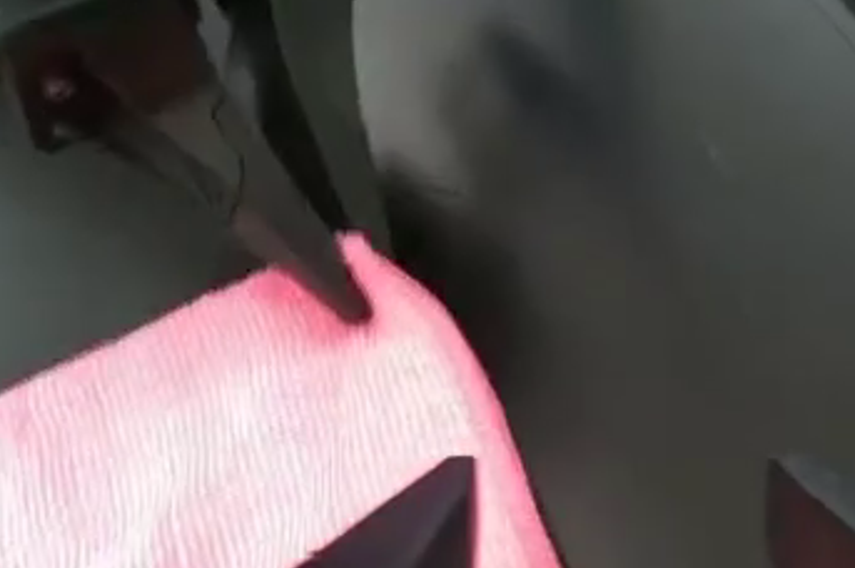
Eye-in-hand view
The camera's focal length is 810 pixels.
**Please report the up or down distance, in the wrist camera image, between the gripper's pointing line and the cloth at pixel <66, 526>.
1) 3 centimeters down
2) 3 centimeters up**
1)

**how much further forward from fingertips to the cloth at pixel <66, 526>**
5 centimeters

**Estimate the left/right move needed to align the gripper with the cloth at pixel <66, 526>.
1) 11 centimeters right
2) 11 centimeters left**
2)

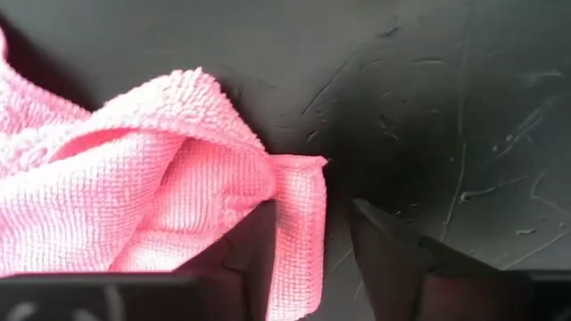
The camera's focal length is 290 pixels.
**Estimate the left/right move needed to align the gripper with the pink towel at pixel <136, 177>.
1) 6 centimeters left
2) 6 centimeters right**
1)

